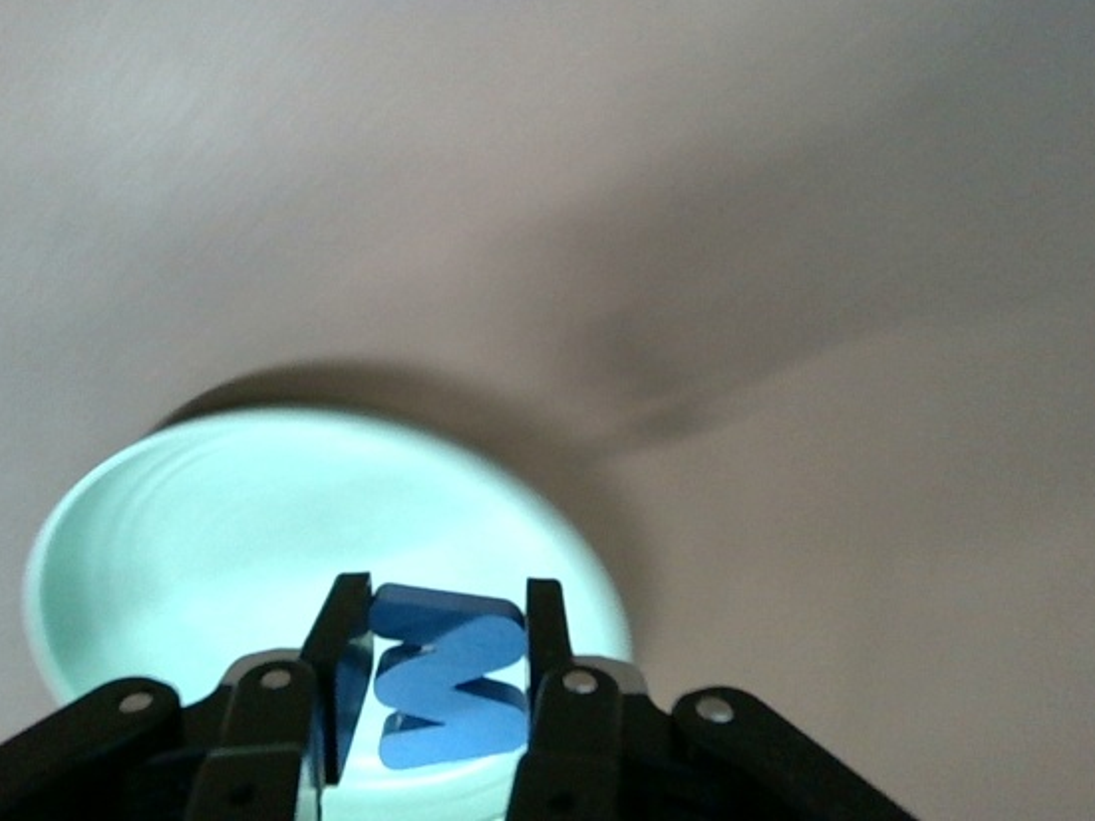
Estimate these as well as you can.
Q: Actual length of the blue letter seen at [444, 682], please.
A: approx. 3.5 centimeters
Q: How wide does the hand have to open to take the blue letter seen at [444, 682]?
A: approx. 2.5 centimeters
